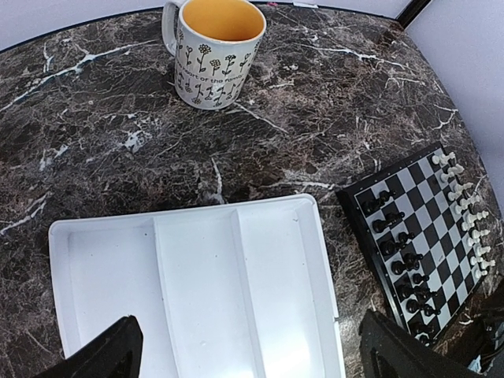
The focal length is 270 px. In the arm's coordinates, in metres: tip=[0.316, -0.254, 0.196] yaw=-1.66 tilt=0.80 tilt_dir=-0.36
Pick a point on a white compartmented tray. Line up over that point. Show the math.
White compartmented tray: at (226, 287)
Spot straight below the gripper: (203, 301)
Error right in the picture ~ 0.023 m
Error up in the picture ~ 0.015 m
Picture right, in the arm's axes = (cos(yaw), sin(yaw)) = (cos(-1.66), sin(-1.66)) = (-0.089, -0.996)
Picture up, in the arm's axes = (-sin(yaw), cos(yaw)) = (0.996, -0.089)
Move = error right * picture right + error up * picture up = 0.023 * (-0.089, -0.996) + 0.015 * (0.996, -0.089) = (0.013, -0.024) m
Goal = tip + move = (0.316, -0.254) + (0.013, -0.024) = (0.329, -0.278) m
Length of the move = sqrt(0.013**2 + (-0.024)**2) = 0.027 m
Lined up before the move (within 0.02 m)? 0.027 >= 0.02, so no
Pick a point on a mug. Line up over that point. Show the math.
Mug: at (214, 42)
Spot straight below the gripper: (203, 301)
Error right in the picture ~ -0.013 m (measured parallel to the ground, though from here the point appears right of the landing spot)
Error up in the picture ~ 0.216 m
Picture right, in the arm's axes = (cos(yaw), sin(yaw)) = (cos(-1.66), sin(-1.66)) = (-0.089, -0.996)
Picture up, in the arm's axes = (-sin(yaw), cos(yaw)) = (0.996, -0.089)
Move = error right * picture right + error up * picture up = -0.013 * (-0.089, -0.996) + 0.216 * (0.996, -0.089) = (0.216, -0.006) m
Goal = tip + move = (0.316, -0.254) + (0.216, -0.006) = (0.532, -0.260) m
Length of the move = sqrt(0.216**2 + (-0.006)**2) = 0.216 m
Lined up before the move (within 0.02 m)? 0.216 >= 0.02, so no
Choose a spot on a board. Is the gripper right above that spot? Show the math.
Board: at (435, 224)
Spot straight below the gripper: (203, 301)
Error right in the picture ~ 0.344 m
Error up in the picture ~ 0.084 m
Picture right, in the arm's axes = (cos(yaw), sin(yaw)) = (cos(-1.66), sin(-1.66)) = (-0.089, -0.996)
Picture up, in the arm's axes = (-sin(yaw), cos(yaw)) = (0.996, -0.089)
Move = error right * picture right + error up * picture up = 0.344 * (-0.089, -0.996) + 0.084 * (0.996, -0.089) = (0.053, -0.350) m
Goal = tip + move = (0.316, -0.254) + (0.053, -0.350) = (0.369, -0.604) m
Length of the move = sqrt(0.053**2 + (-0.350)**2) = 0.354 m
Lined up (within 0.02 m)? 0.354 >= 0.02, so no
